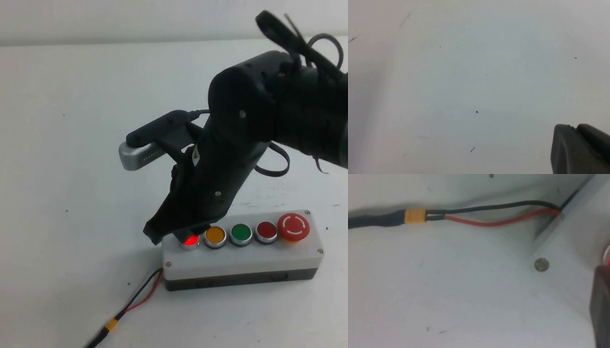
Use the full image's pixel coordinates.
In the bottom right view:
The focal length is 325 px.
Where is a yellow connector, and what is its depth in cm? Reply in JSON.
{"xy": [415, 216], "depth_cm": 24.7}
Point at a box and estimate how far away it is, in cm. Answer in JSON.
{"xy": [592, 231], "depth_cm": 16.1}
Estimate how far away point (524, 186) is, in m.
0.236
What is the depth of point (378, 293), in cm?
26.3
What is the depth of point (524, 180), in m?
0.235
